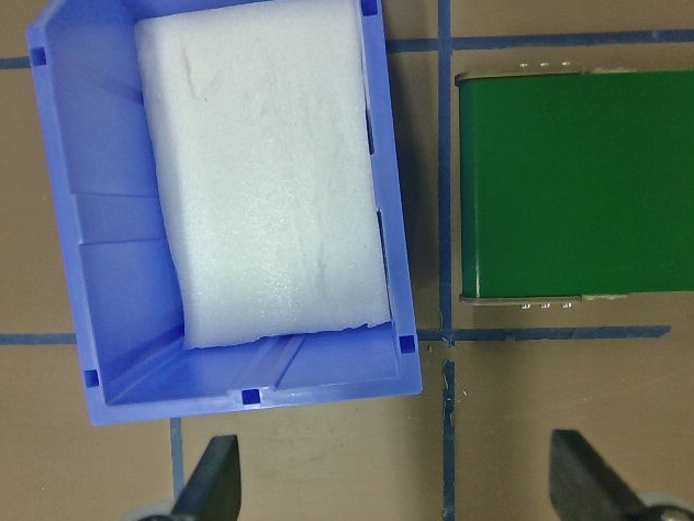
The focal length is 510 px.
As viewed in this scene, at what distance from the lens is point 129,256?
0.35 meters

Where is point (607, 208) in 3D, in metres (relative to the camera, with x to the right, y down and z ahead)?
(0.175, -0.035, 0.339)

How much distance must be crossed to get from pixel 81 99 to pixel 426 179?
0.824ft

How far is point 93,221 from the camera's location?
1.040 ft

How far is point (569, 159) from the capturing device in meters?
0.34

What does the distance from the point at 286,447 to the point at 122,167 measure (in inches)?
10.42

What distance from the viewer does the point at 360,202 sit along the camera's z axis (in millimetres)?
387

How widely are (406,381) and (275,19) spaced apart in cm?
28.0

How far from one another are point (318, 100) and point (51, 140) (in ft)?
0.59

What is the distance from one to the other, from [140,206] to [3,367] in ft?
0.72

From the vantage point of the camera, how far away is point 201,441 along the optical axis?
45.0cm

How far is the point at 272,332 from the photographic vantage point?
1.319 feet

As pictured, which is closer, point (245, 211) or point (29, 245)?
point (245, 211)

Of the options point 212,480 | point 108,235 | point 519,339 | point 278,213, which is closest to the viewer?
point 212,480

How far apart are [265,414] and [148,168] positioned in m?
0.23

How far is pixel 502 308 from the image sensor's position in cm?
42.1

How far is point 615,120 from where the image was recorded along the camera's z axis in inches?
13.16

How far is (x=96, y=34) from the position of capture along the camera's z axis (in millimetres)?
348

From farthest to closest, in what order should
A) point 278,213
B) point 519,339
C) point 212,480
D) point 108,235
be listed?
point 519,339 → point 278,213 → point 108,235 → point 212,480

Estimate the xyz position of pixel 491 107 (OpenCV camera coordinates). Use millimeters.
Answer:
(96, -102, 338)

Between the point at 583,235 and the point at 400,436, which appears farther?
the point at 400,436

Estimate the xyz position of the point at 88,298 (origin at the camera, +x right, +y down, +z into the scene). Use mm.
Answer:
(-153, 22, 305)
